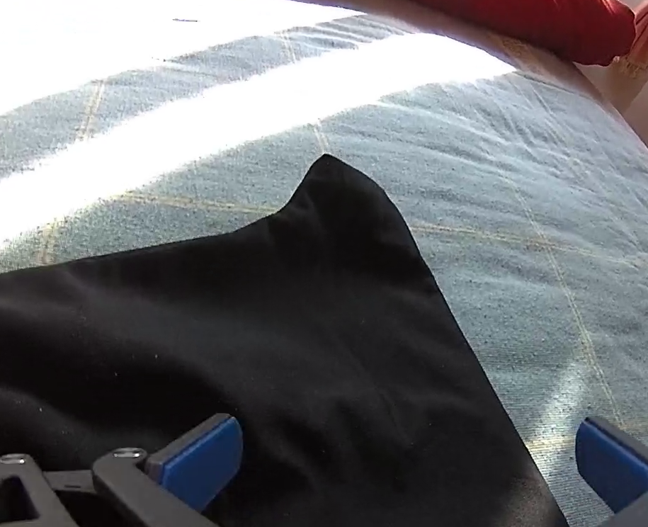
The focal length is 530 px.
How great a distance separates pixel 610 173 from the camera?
1.771ft

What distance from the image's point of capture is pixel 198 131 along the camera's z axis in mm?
328

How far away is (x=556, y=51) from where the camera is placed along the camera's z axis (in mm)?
823

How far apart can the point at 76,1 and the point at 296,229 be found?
0.360 m

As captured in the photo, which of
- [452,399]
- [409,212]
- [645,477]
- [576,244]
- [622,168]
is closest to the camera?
[645,477]

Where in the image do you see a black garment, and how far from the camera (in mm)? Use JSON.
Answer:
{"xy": [190, 357], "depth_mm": 185}

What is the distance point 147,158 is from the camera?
0.295 meters

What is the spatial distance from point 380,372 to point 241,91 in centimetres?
24.6

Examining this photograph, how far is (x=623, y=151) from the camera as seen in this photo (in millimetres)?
614

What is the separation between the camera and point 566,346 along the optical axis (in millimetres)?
300

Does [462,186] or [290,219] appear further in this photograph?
[462,186]

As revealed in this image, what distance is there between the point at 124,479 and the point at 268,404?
4.11 inches

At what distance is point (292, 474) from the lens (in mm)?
176

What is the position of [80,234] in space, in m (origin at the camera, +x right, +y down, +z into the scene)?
(-0.122, -0.016, 0.243)

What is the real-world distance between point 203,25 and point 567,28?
65.0 cm

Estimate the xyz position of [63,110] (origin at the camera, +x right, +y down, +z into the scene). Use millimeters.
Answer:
(-172, -99, 304)

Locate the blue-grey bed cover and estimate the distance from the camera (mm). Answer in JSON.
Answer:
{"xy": [558, 215], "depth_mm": 405}

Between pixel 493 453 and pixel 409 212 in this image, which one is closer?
pixel 493 453

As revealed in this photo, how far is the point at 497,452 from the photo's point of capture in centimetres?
21.5
